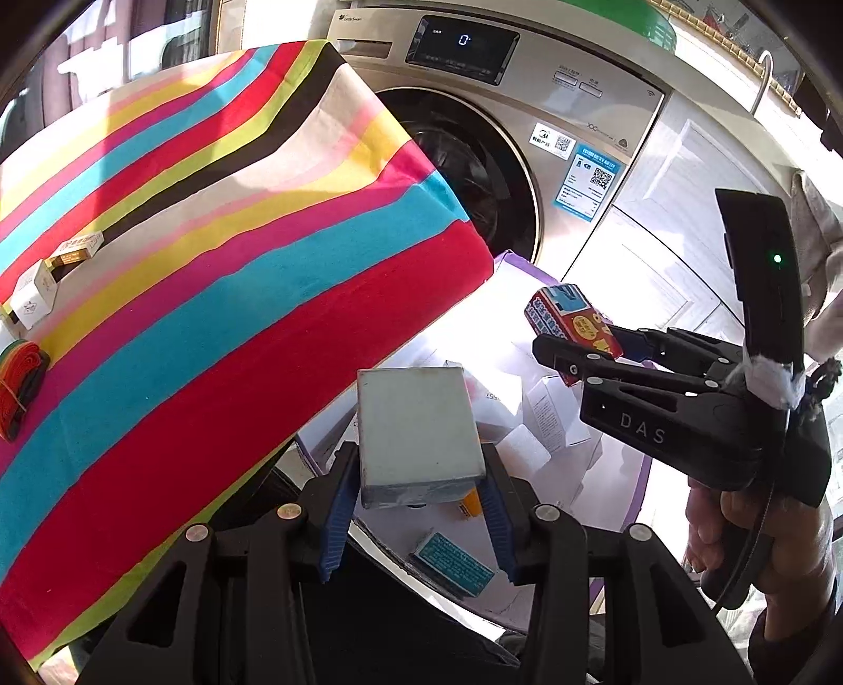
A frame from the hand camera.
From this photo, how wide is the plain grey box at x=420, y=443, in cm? 3.9 centimeters
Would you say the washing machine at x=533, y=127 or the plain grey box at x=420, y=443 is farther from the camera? the washing machine
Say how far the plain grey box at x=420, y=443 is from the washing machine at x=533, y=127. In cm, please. 45.0 centimeters
